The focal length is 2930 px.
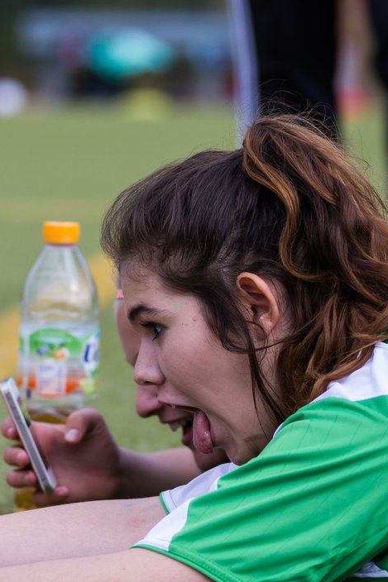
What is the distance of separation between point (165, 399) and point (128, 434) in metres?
2.23

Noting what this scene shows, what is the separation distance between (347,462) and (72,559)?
0.40 meters

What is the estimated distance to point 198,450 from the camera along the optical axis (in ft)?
13.6

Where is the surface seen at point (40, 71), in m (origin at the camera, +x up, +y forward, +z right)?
(3.51, 46.97, -2.45)

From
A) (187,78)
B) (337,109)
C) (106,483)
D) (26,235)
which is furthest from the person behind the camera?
(187,78)

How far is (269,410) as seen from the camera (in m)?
3.82

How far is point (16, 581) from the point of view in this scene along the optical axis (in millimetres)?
3537

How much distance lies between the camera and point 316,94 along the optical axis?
27.2ft

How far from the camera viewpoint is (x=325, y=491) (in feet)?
11.0

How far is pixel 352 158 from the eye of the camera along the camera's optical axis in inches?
166

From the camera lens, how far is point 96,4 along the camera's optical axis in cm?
4845

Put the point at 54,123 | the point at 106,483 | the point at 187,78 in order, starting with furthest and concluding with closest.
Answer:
the point at 187,78, the point at 54,123, the point at 106,483

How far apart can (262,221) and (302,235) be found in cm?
5

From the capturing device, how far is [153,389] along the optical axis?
4.10 m

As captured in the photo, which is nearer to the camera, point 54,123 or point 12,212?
point 12,212

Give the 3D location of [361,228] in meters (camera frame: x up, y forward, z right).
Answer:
(0.08, 3.88, 0.22)

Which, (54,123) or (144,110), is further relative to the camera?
(144,110)

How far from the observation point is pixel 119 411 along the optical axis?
656 cm

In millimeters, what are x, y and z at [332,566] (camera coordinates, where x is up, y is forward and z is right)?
(-321, 3404, 161)

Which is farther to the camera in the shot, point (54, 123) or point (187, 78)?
point (187, 78)

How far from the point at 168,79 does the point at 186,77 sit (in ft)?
1.06

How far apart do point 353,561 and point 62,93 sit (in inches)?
1665

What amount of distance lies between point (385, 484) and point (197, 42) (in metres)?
41.7
